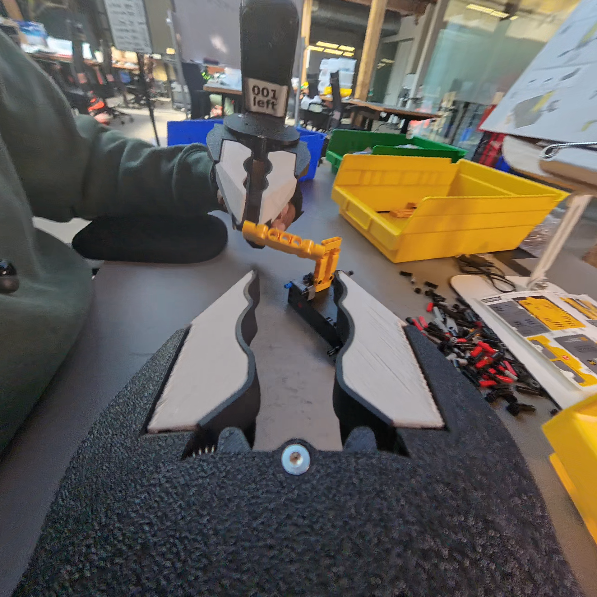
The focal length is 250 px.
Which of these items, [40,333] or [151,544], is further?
[40,333]

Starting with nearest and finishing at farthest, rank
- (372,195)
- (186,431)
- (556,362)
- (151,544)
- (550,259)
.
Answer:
(151,544) < (186,431) < (556,362) < (550,259) < (372,195)

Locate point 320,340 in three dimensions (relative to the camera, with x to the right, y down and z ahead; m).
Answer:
(0.022, 0.041, 0.246)

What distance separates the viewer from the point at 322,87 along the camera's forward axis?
4.568 m

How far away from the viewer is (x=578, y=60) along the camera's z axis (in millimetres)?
235

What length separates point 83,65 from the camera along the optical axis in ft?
8.904

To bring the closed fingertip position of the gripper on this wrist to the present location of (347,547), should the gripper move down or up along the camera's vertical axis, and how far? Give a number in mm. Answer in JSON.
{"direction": "down", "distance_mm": 55}

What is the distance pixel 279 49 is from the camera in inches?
7.98

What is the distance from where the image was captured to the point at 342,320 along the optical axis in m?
0.104

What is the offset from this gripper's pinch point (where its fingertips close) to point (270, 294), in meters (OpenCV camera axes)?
(-0.032, 0.010, 0.138)

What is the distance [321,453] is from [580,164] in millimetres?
312

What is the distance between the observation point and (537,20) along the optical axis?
133.13 inches

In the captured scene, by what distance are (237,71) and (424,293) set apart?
3.262 meters

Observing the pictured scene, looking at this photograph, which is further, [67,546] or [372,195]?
[372,195]

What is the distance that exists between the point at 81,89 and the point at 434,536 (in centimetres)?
444.0

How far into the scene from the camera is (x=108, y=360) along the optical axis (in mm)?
206

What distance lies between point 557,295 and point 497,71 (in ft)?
18.562

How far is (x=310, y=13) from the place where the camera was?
4939 mm

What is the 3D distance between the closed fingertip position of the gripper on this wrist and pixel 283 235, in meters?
0.030

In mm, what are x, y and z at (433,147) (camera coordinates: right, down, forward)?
(384, -428, 712)

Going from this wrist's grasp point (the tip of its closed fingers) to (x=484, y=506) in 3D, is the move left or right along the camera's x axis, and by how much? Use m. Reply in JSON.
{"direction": "right", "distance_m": 0.036}

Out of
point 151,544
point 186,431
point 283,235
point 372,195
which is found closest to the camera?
point 151,544

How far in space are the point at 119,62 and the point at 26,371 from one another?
6647mm

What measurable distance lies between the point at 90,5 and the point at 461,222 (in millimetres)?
6211

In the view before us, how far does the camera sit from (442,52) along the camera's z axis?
4615 millimetres

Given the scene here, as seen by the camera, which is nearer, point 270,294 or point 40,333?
point 40,333

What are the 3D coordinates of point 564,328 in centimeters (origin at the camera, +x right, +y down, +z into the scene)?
(29.3, 3.3, 27.6)
